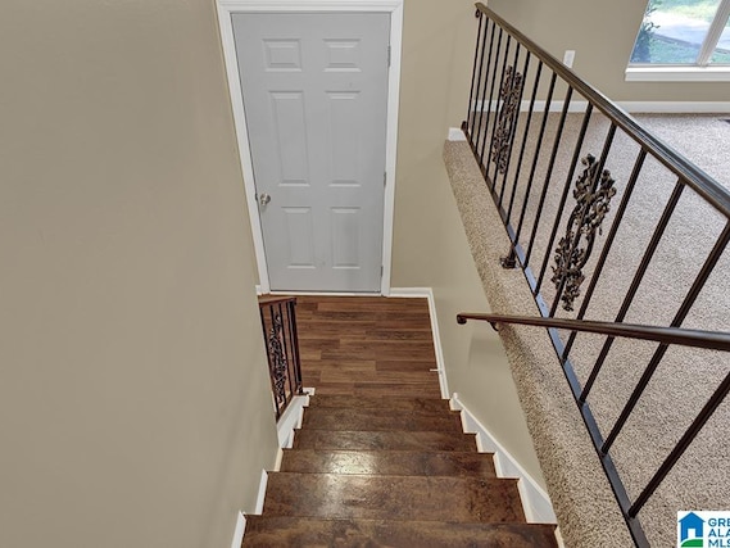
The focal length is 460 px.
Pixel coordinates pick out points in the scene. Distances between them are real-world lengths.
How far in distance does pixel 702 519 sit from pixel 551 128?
2814 millimetres

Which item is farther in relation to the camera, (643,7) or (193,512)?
(643,7)

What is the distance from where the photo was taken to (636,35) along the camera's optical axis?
337 centimetres

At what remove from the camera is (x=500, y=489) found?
1.97 m

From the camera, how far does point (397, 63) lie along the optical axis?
117 inches

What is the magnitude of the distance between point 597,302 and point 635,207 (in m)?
0.91

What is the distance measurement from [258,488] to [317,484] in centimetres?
26

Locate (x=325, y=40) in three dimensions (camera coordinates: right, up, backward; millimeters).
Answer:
(-253, 1481, -2925)

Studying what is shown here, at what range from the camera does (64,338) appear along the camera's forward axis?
705mm

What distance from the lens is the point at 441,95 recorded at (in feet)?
10.1

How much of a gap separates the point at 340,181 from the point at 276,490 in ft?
7.20

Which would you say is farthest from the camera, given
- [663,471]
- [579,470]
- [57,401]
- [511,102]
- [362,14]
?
[362,14]

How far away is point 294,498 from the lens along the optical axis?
2.07 metres

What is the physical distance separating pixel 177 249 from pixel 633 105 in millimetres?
3787

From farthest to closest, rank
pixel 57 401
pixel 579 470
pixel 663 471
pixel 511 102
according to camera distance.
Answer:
1. pixel 511 102
2. pixel 579 470
3. pixel 663 471
4. pixel 57 401

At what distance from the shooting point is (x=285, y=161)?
340 centimetres

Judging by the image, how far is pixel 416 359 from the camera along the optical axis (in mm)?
3611

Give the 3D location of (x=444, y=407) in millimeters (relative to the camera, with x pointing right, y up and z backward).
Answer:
(512, -860, -2973)

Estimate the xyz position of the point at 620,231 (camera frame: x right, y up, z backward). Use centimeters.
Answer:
(124, 21, -225)

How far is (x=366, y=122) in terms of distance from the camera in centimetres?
322

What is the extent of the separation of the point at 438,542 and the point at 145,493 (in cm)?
109

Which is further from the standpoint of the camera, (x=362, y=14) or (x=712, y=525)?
(x=362, y=14)

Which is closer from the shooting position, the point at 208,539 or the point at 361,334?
the point at 208,539
